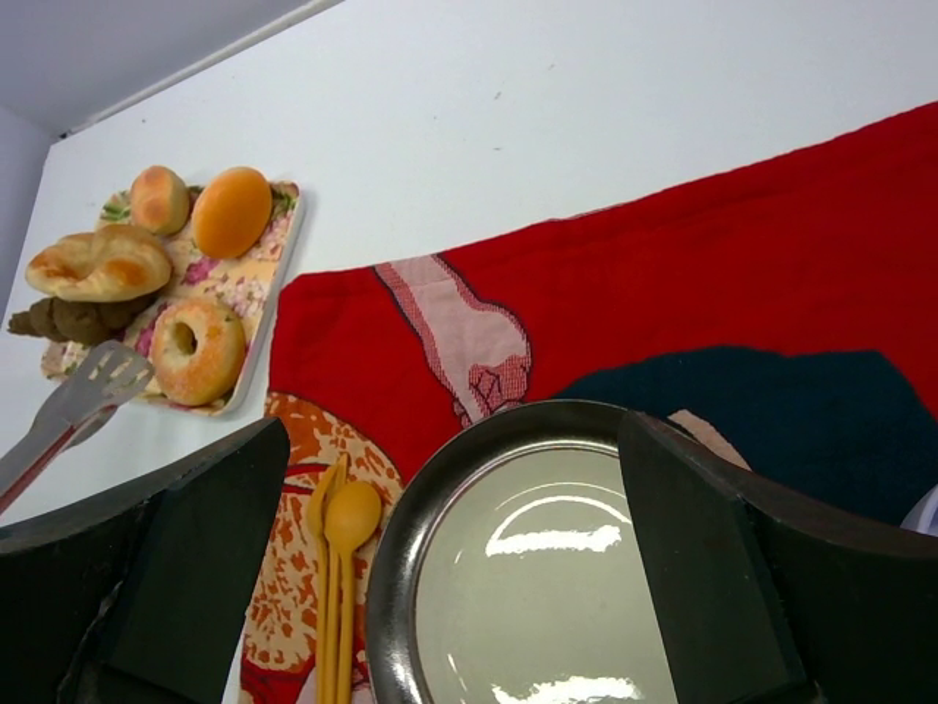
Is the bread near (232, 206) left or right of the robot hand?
left
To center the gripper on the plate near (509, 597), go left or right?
right
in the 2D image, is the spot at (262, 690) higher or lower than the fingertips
lower
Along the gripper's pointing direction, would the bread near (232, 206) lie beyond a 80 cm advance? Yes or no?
no
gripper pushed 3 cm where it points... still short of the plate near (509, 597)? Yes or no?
no
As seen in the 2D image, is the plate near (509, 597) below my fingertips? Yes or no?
yes
